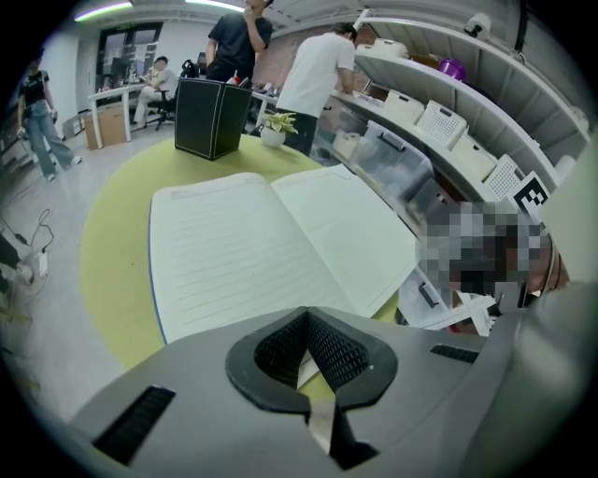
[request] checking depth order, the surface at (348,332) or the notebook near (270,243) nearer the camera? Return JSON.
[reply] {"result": "surface at (348,332)"}
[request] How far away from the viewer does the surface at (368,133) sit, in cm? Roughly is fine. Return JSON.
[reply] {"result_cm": 70}
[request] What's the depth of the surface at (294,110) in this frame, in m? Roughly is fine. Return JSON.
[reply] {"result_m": 0.69}
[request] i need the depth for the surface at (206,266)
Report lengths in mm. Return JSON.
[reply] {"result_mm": 96}
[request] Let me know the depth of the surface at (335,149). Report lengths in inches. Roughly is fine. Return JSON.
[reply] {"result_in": 38}
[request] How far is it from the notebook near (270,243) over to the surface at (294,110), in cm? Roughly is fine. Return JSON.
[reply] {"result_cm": 97}
